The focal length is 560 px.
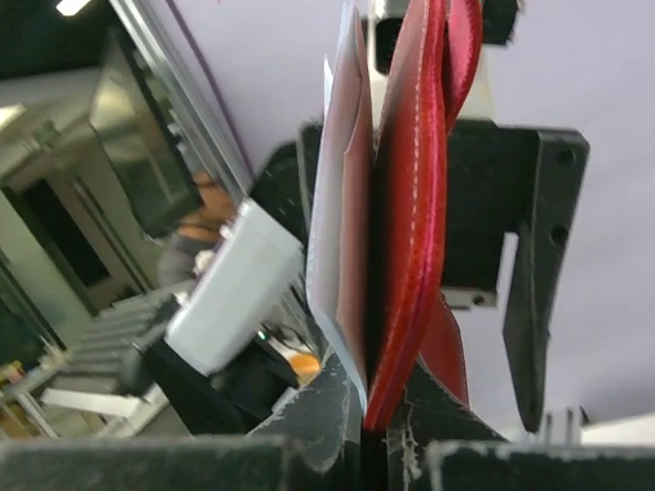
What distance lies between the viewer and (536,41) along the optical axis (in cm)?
58.4

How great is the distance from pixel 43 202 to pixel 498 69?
16.249ft

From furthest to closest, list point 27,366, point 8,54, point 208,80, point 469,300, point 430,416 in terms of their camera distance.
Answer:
point 27,366, point 8,54, point 208,80, point 469,300, point 430,416

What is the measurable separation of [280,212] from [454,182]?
0.161 m

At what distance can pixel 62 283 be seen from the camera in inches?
193.70

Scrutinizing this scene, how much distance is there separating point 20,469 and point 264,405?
478 mm

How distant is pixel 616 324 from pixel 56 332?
16.400 ft

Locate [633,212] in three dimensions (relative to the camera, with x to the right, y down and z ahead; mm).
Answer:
(350, -38, 607)

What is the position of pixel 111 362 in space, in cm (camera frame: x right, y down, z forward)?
(-27.9, 15.4, 75.1)

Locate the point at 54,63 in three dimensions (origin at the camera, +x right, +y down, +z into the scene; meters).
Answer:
(-2.071, -1.385, 4.570)

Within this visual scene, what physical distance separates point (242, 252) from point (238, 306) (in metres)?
0.049

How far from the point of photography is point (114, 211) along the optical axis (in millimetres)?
5029

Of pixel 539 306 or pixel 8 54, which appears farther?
pixel 8 54

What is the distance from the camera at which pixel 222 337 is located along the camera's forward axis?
1.512ft

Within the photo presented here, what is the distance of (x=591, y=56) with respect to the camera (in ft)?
1.861

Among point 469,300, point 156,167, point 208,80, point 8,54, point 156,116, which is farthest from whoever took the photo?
point 8,54

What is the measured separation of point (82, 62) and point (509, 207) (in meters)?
5.171

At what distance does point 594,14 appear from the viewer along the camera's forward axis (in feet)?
1.812

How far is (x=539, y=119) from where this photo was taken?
0.611m

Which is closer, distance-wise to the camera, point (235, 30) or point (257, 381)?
point (257, 381)

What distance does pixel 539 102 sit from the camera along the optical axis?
0.605 meters

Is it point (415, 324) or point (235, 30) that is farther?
point (235, 30)

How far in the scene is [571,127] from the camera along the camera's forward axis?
60.0cm
